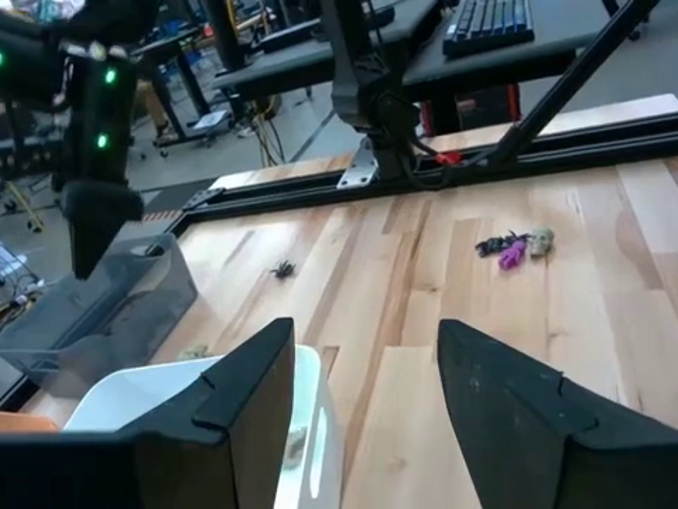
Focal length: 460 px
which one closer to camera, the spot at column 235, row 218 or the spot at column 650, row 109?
The spot at column 650, row 109.
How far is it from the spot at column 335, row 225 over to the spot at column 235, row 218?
Around 20.2 centimeters.
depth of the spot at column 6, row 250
Around 320.9 centimeters.
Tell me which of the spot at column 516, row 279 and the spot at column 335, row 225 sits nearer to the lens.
The spot at column 516, row 279.
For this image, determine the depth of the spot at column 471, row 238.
Around 50.1 centimeters.
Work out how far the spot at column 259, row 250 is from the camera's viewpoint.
Around 62.2 centimeters.
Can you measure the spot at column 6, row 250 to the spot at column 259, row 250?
Around 345.8 centimeters.
